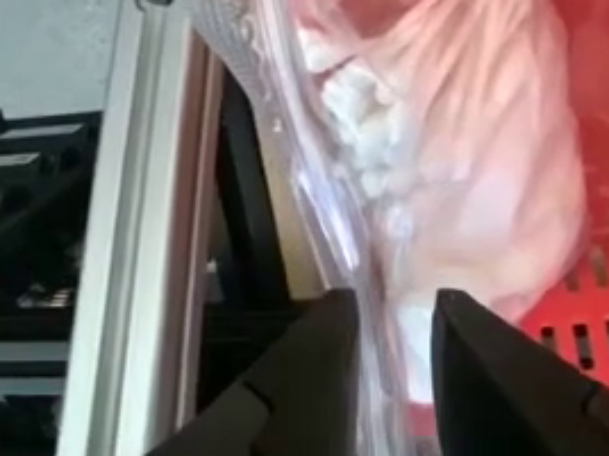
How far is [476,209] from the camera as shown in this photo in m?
0.125

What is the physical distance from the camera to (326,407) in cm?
7.0

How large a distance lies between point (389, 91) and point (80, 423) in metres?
0.085

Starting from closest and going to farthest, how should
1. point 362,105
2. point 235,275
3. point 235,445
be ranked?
point 235,445 → point 362,105 → point 235,275

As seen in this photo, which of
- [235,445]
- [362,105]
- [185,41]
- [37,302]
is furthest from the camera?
[37,302]

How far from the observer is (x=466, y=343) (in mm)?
87

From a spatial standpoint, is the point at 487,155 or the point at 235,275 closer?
the point at 487,155

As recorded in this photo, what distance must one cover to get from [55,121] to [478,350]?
1.173ft

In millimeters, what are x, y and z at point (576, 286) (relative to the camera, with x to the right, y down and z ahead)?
(62, 13, 168)

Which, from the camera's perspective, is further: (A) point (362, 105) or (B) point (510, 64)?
(B) point (510, 64)

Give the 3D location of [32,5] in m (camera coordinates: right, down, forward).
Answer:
(-0.406, -0.334, 1.100)

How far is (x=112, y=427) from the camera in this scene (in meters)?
0.139

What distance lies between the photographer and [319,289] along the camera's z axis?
0.212m

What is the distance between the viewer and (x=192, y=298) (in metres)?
0.154

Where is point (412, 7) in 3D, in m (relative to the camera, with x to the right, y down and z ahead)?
(0.017, -0.034, 0.113)

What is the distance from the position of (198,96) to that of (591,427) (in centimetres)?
12.1

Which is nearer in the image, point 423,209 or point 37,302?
point 423,209

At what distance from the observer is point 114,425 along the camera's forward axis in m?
0.140

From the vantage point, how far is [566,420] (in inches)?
2.65

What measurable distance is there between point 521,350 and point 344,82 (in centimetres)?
4.4

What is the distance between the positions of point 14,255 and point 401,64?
0.655 feet

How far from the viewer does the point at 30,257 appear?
0.272 m

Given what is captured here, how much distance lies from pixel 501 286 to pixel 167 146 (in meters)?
0.073
